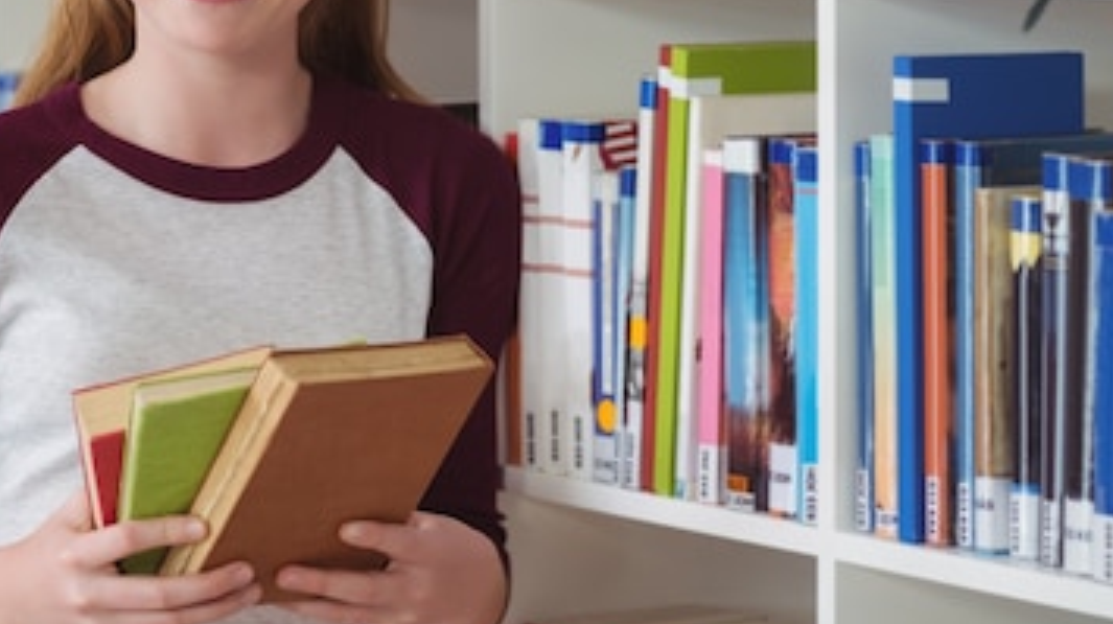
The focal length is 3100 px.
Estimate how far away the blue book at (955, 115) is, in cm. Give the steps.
Edge pixels: (922, 55), (918, 538)
Real size ≈ 31.9 cm
Size in the image = √((922 - 918)² + (538 - 55)²) = 483 px
Depth = focal length · real size / size in the image = 3100 · 31.9 / 483 = 204.7 cm
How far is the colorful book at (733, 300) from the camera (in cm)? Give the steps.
Edge pixels: (738, 139), (731, 505)
Real size ≈ 26.0 cm
Size in the image = √((738 - 731)² + (505 - 139)²) = 366 px
Depth = focal length · real size / size in the image = 3100 · 26.0 / 366 = 220.2 cm
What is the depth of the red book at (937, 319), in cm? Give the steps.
Edge pixels: (939, 139), (937, 547)
Real size ≈ 26.7 cm
Size in the image = √((939 - 937)² + (547 - 139)²) = 408 px
Depth = focal length · real size / size in the image = 3100 · 26.7 / 408 = 202.9 cm
